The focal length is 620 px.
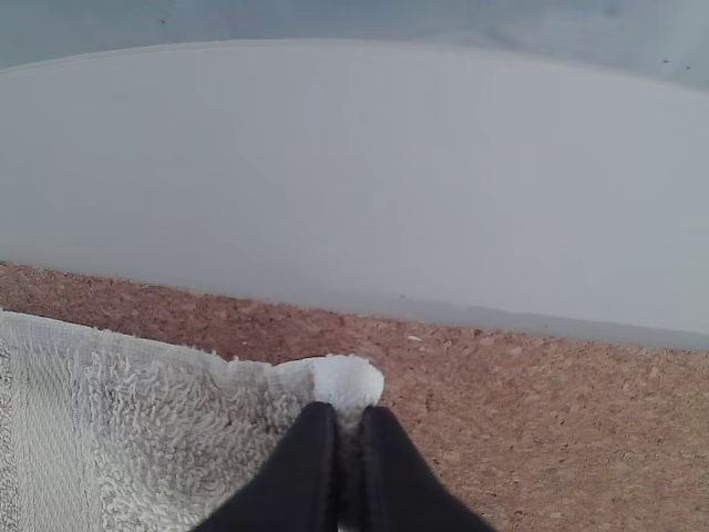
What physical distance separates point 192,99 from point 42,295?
56mm

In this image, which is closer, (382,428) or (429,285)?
(382,428)

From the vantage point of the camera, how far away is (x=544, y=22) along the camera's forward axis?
0.12 m

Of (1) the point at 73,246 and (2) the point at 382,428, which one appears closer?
(2) the point at 382,428

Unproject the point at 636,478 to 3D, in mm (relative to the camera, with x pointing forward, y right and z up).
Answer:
(100, 52, -38)

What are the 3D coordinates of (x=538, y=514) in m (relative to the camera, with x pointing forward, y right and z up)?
(0.102, 0.033, -0.044)

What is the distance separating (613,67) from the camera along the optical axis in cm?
11.2

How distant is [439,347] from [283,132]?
0.174ft

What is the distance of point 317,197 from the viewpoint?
0.12 meters

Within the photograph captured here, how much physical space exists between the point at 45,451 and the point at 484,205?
0.11 m

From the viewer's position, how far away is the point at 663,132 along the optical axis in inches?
4.29

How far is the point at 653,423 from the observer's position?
0.10m

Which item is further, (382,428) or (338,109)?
(338,109)

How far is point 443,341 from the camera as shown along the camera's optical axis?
4.28 inches

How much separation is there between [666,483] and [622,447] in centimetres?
1.4

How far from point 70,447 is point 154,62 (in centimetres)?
9.0

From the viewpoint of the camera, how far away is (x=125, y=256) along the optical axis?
4.83 inches

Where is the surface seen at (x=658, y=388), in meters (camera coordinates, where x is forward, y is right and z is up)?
(0.102, 0.056, -0.021)

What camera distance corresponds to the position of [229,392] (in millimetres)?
113

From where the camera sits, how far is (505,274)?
0.365 ft

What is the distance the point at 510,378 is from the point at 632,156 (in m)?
0.05
